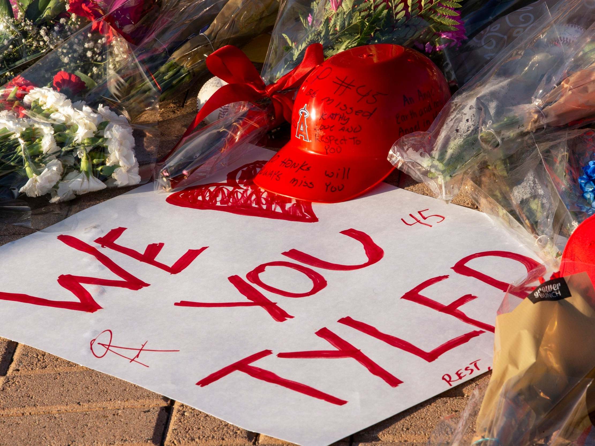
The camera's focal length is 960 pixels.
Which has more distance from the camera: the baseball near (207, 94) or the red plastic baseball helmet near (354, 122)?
The baseball lies farther out.

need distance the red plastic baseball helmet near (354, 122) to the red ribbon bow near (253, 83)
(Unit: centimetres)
approx 17.9 cm

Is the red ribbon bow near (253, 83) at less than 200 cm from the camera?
Yes

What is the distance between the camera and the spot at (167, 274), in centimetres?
It's about 115.4 cm away.

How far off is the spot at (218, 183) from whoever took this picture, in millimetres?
The camera is 1320 mm from the spot at (218, 183).

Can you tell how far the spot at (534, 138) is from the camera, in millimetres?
It's 1180 mm away.

